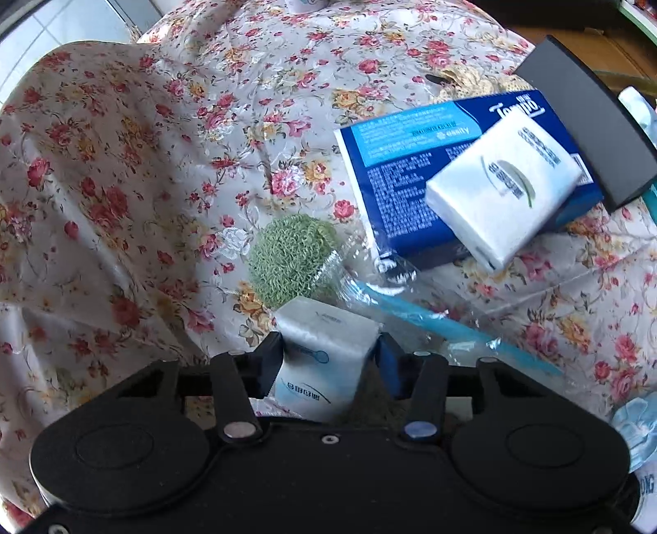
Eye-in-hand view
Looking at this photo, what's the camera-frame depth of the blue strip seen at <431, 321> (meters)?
Approximately 0.15 m.

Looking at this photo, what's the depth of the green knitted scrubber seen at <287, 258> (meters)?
Approximately 0.17 m.

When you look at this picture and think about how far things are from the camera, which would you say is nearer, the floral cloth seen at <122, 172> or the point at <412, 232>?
The point at <412, 232>.

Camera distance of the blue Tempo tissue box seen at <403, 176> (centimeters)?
Approximately 16 cm.

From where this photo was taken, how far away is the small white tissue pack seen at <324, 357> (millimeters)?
Approximately 132 mm.

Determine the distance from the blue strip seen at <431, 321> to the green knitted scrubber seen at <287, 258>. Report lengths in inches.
Approximately 3 in.

